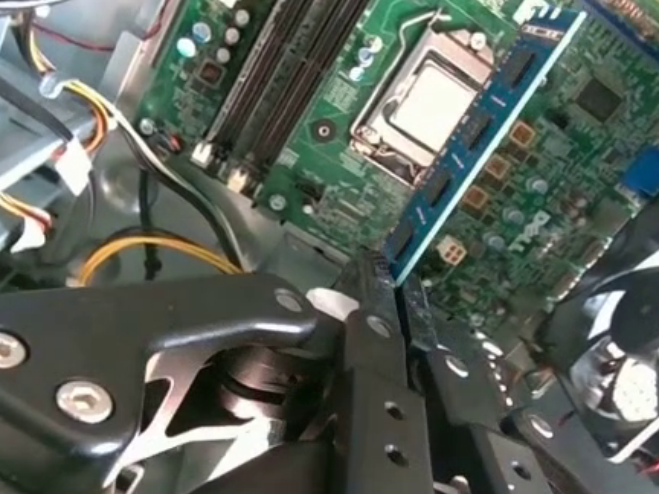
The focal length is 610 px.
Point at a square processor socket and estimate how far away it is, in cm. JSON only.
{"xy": [412, 115], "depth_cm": 28.5}
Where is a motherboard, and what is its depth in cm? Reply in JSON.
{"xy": [316, 87], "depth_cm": 28.1}
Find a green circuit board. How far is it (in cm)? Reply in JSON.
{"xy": [546, 205], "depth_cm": 31.6}
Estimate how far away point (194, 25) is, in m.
0.263
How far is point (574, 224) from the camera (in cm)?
32.0
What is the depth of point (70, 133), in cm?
23.5
